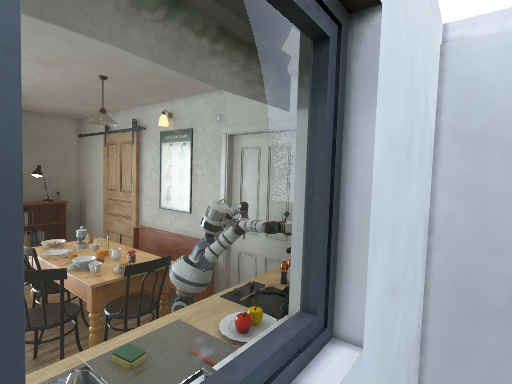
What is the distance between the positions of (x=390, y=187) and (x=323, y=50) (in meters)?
0.501

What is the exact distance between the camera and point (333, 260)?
0.853m

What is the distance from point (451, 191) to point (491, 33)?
93.3cm

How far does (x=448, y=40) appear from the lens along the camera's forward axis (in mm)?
1851

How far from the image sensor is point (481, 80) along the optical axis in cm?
170.9

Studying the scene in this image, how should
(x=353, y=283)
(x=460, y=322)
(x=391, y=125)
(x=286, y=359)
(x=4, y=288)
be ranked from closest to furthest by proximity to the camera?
(x=4, y=288) < (x=286, y=359) < (x=353, y=283) < (x=391, y=125) < (x=460, y=322)

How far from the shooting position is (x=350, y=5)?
79.4 cm

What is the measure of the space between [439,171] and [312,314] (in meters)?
1.519

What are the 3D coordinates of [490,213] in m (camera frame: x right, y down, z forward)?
(1.373, 0.126, 1.700)

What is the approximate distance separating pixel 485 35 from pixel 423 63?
28.10 inches

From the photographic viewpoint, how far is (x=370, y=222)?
817mm

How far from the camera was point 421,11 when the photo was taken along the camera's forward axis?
1242 mm

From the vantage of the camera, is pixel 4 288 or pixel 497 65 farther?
pixel 497 65

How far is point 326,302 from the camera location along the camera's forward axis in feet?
2.778

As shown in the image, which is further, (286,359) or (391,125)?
(391,125)

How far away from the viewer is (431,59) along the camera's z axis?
61.37 inches

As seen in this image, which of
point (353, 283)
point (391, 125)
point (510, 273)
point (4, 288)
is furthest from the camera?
point (510, 273)

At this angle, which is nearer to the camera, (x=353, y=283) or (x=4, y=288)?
(x=4, y=288)

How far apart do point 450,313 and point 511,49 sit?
5.221 ft

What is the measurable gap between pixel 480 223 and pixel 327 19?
5.386 feet

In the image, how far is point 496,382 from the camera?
5.591ft

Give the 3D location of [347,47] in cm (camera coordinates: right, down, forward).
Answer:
(26.5, -41.8, 84.0)

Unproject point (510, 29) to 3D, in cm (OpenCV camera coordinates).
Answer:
(142.6, -91.0, 162.7)
